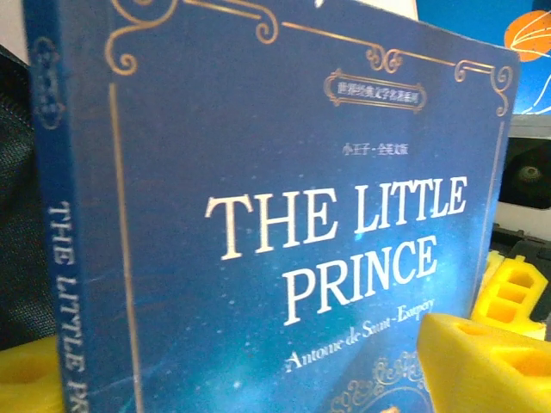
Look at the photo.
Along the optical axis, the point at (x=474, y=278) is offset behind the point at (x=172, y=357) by 0.072 m.
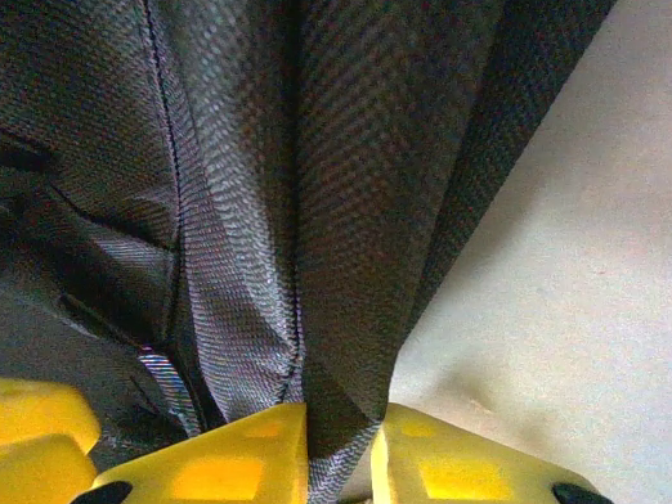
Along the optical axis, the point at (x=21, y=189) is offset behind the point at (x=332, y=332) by 0.034 m.
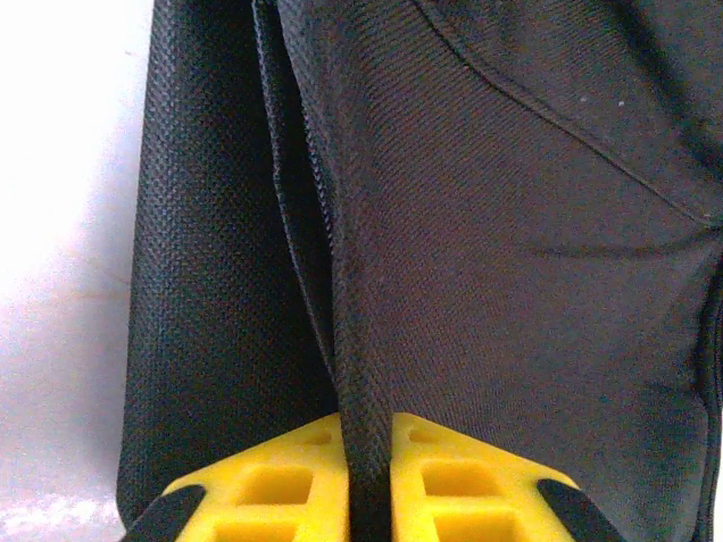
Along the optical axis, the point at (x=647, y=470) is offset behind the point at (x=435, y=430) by 0.138 m.
